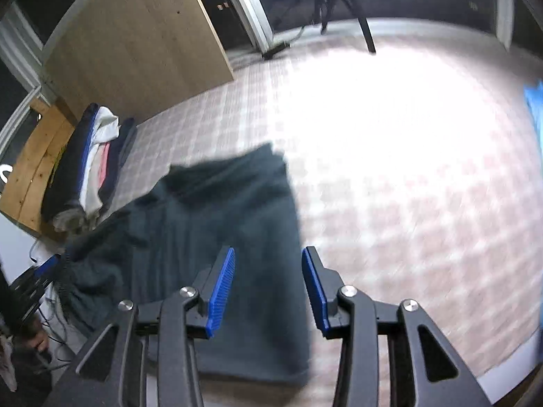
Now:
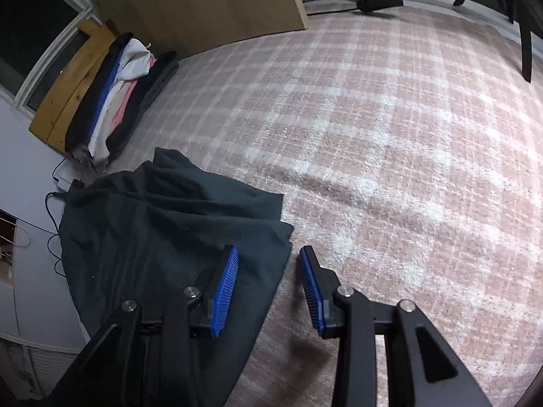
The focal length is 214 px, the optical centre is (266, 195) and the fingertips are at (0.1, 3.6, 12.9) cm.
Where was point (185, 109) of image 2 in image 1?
[168, 151]
